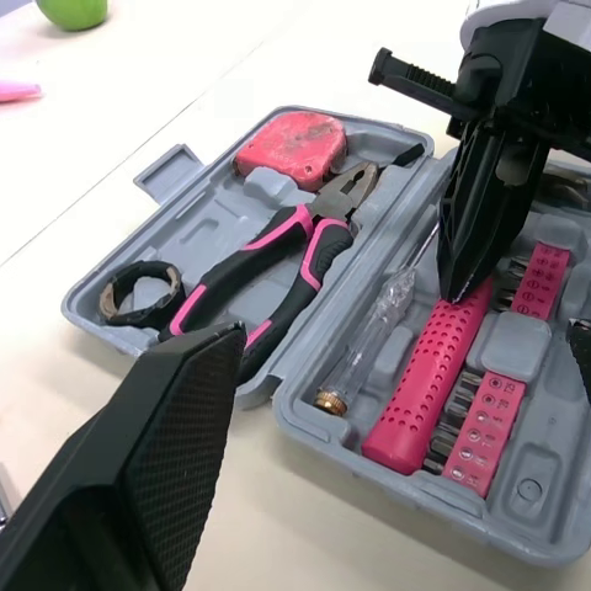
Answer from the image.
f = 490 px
> Tell me the width of the pink perforated handle at 426,383 in the real world. (Unit: cm) Just the number.
1.9
> Find the real distance, not the image one, between the tool case at 539,486 and the pink perforated handle at 426,383. (Unit: cm) Just the number.
5.4
> How far is the tool case at 539,486 from where the picture was taken (cm)? Just the number.
17.1
> What's the camera depth reading for the pink perforated handle at 426,383 (cm)? Just the number.
18.5
